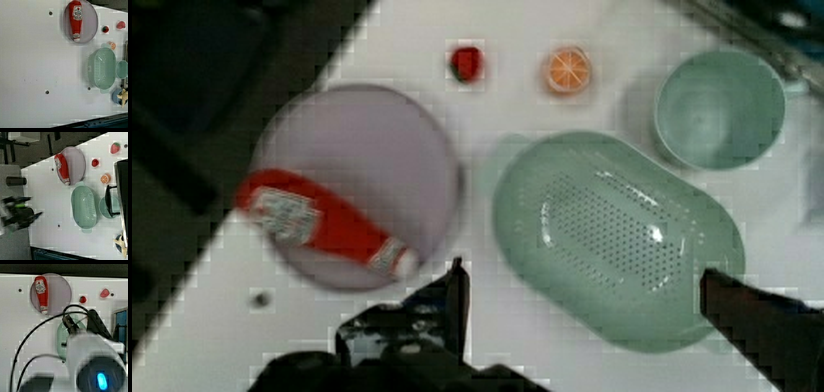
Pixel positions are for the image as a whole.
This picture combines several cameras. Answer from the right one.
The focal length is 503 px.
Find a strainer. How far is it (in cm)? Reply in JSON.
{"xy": [612, 237], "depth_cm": 53.7}
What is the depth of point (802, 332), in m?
0.121
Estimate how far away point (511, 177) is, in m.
0.544
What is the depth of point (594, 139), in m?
0.535
